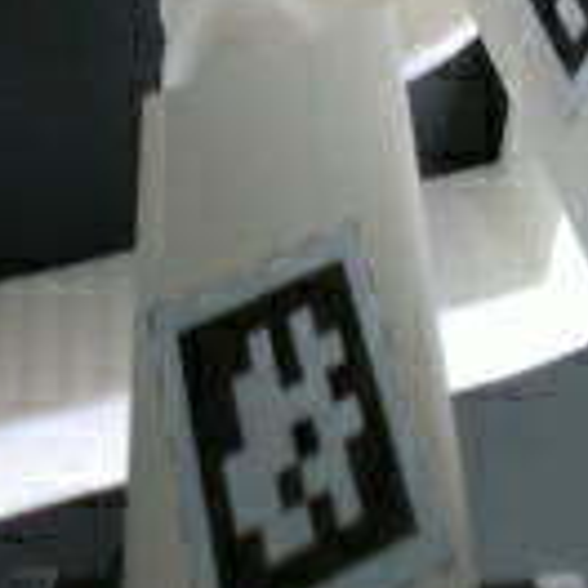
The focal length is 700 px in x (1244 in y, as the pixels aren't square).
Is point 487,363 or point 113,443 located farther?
point 487,363

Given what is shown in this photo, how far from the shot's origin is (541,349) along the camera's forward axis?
0.684ft

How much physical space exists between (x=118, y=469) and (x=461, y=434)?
0.137 metres

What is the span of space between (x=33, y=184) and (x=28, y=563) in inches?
3.76

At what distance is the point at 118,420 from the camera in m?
0.178

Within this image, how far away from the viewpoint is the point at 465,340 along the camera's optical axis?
19.8 centimetres

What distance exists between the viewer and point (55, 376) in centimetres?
17.8

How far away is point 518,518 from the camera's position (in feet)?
0.990

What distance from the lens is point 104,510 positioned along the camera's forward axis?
240mm

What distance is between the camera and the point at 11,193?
179mm

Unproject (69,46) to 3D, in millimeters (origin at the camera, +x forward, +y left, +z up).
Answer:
(166, 55, 34)

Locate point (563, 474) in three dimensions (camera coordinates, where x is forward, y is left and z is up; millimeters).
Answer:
(295, -108, -41)

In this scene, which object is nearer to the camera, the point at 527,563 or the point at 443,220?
the point at 443,220

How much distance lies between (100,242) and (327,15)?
0.075 meters

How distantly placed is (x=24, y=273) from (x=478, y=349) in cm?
12.7

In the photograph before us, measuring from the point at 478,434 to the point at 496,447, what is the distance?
0.011 m

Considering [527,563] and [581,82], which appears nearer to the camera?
[581,82]

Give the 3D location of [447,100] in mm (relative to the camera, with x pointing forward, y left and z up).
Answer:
(202, -43, 31)

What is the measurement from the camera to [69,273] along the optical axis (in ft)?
0.631

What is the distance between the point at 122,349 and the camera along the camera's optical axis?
7.16 inches

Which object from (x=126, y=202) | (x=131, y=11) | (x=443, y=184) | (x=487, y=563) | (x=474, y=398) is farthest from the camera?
(x=487, y=563)

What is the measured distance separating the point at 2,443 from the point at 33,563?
0.079 metres

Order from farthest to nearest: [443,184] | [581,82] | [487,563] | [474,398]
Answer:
[487,563]
[474,398]
[443,184]
[581,82]
